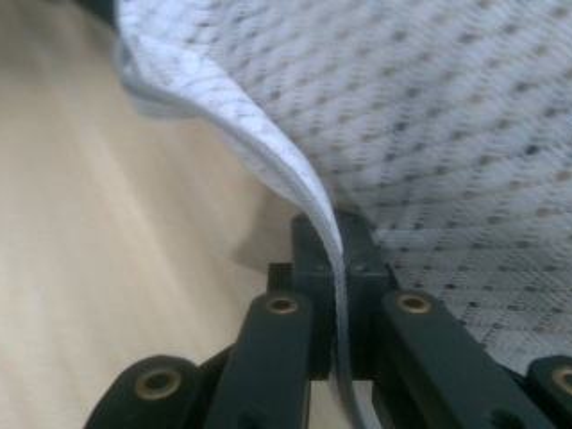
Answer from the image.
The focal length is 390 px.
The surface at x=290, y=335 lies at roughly 6.3 centimeters from the camera.
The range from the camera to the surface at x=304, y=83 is 9.2 centimeters.
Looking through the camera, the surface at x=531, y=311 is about 8.3 centimeters away.
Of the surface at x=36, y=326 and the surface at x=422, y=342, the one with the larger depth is the surface at x=36, y=326.
